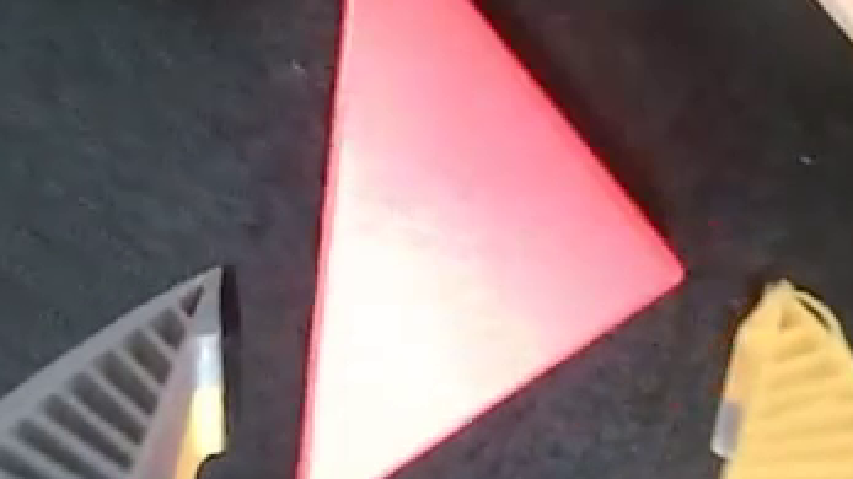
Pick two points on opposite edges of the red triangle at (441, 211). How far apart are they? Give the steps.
True span ~ 4.4 cm
Edge pixels: (324, 200), (654, 232)
Span in the image = sqrt((654 - 324)**2 + (232 - 200)**2) = 332 px
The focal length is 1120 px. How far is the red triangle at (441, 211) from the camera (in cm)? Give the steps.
Depth = focal length * true span / span in the image = 1120 * 4.4 / 332 = 14.8 cm
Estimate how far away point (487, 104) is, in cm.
14.0
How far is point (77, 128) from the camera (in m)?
0.148
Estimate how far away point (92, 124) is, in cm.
14.7
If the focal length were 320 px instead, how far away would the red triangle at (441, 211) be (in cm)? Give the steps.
Depth = focal length * true span / span in the image = 320 * 4.4 / 332 = 4.2 cm
